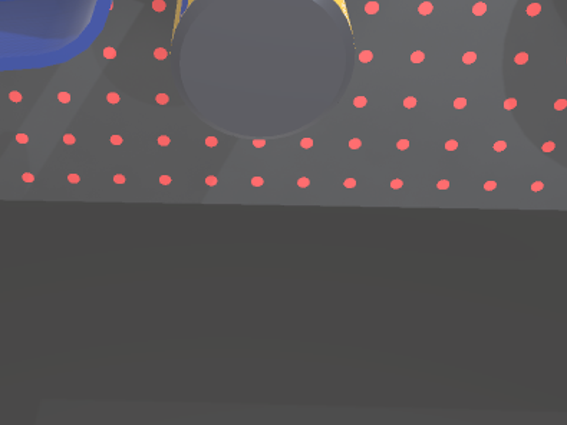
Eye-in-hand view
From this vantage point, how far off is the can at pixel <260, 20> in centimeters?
32.4
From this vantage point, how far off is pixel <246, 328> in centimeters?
93.6
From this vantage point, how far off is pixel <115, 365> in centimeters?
87.9
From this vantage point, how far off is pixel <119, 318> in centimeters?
93.6
